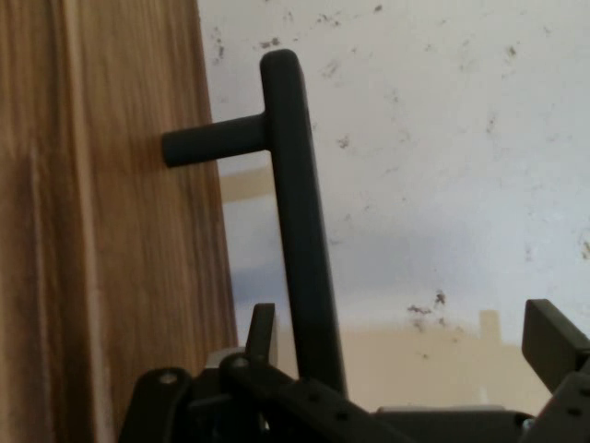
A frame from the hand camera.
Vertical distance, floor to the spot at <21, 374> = 13.6 centimetres
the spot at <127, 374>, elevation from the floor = 10.9 centimetres
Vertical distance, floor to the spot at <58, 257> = 12.9 centimetres
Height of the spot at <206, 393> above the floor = 13.4 centimetres
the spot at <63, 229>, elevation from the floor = 12.8 centimetres
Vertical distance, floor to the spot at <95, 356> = 12.2 centimetres
